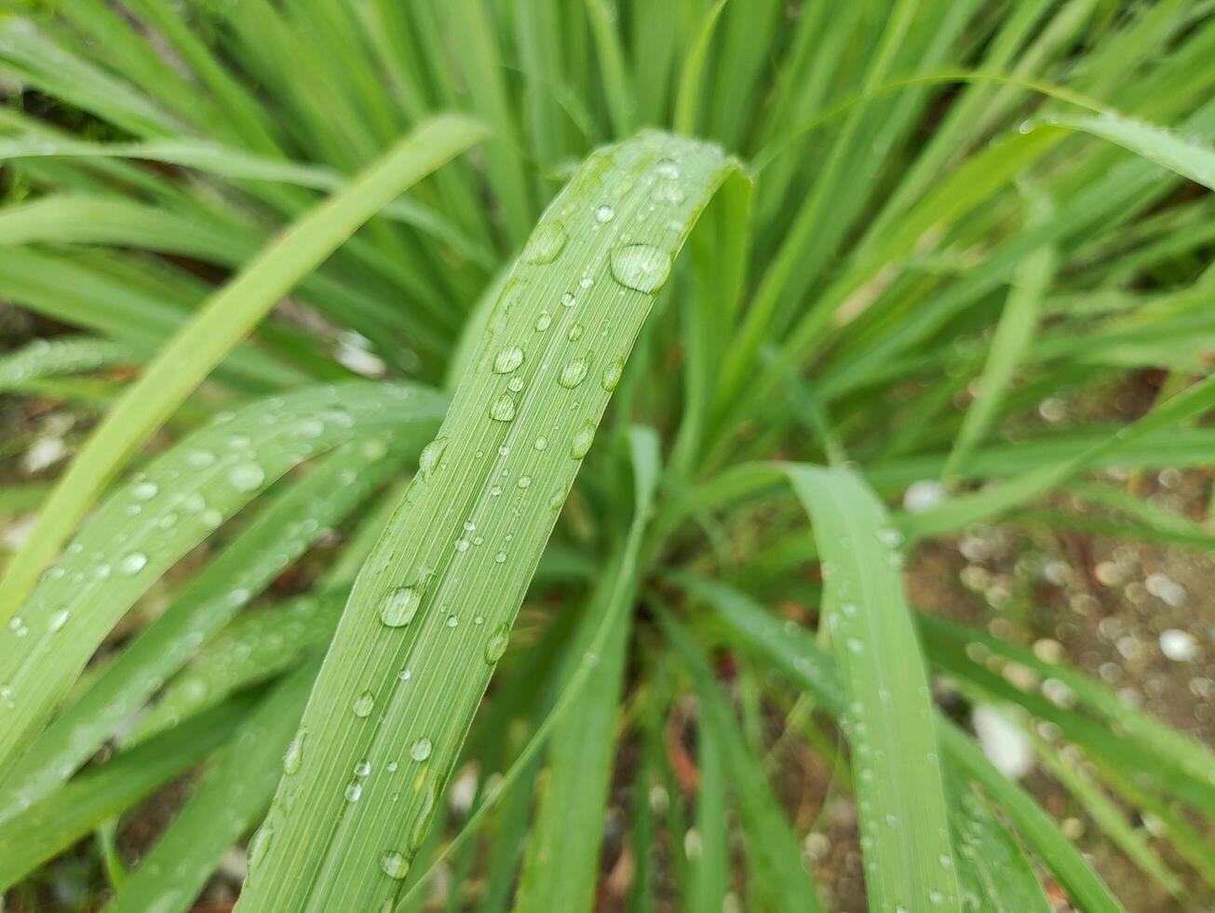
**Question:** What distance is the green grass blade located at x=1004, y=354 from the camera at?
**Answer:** 23.7 centimeters or so.

